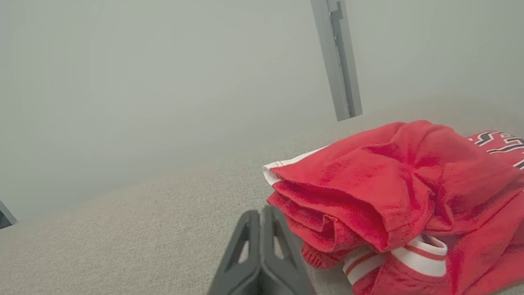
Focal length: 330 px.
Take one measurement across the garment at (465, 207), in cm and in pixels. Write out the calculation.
Physical size ~ 13.6 cm
Edges: (434, 124), (496, 291)
Size in the image = sqrt((496 - 434)**2 + (291 - 124)**2) = 178 px
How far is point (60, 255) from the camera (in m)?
0.45
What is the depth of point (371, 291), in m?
0.21
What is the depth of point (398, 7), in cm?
70.8
